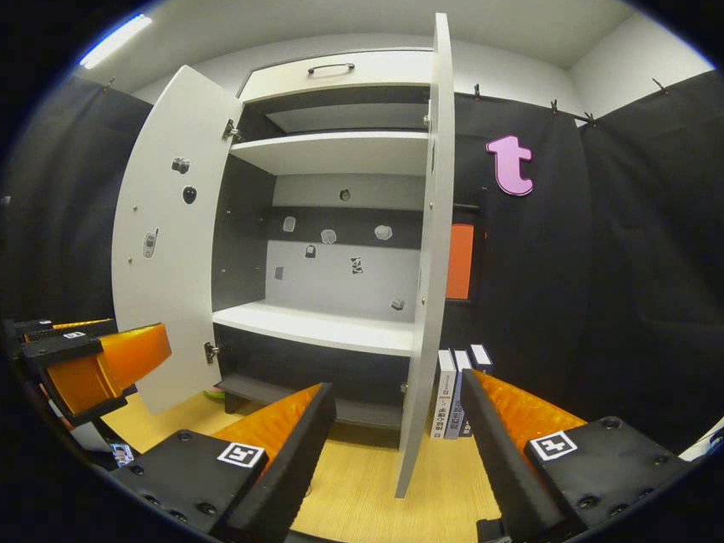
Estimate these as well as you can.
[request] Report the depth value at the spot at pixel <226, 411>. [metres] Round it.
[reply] 0.59 metres.
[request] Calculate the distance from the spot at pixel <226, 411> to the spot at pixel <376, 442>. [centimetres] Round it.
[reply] 42 centimetres.
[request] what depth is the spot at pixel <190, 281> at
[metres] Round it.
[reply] 0.47 metres.
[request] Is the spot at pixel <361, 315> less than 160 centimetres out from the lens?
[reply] Yes.
